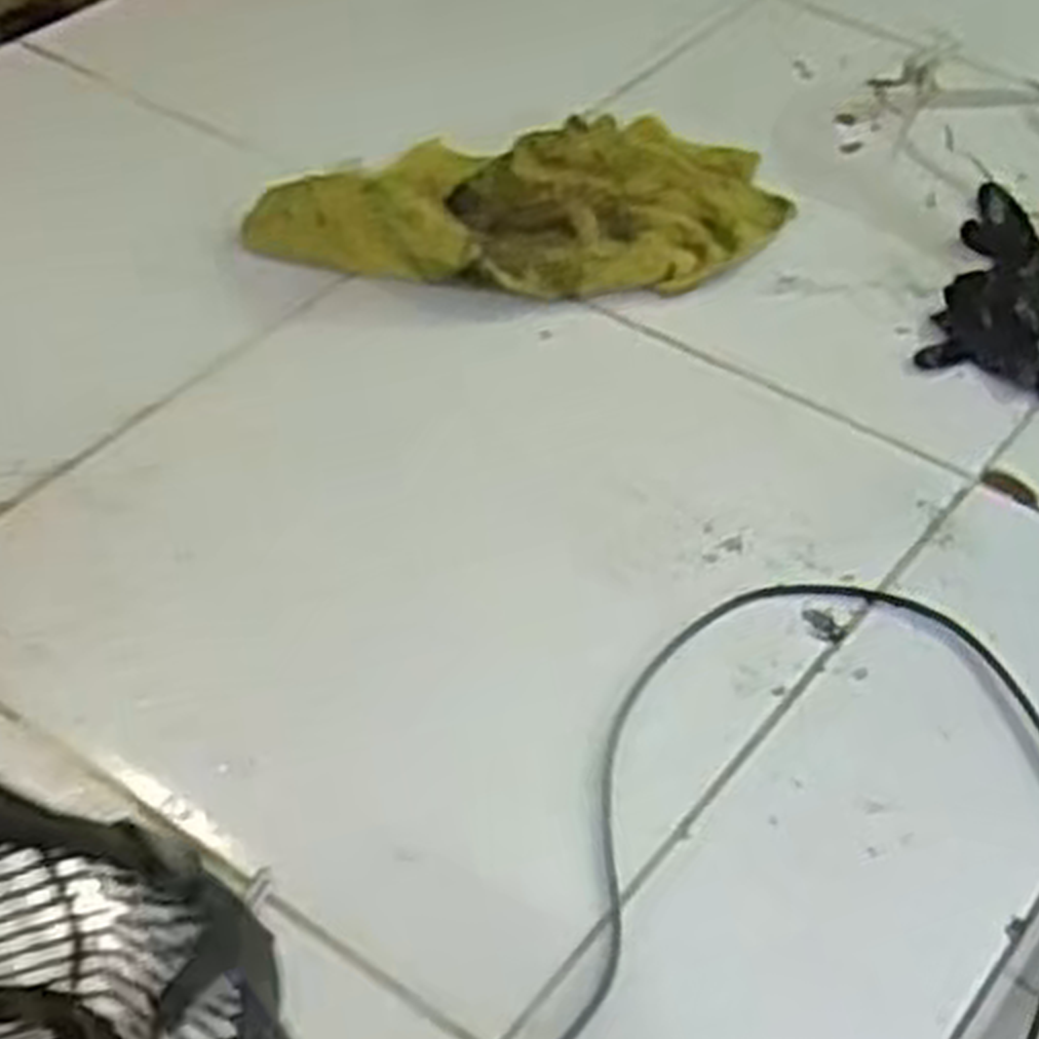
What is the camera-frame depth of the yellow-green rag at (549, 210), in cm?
91.8
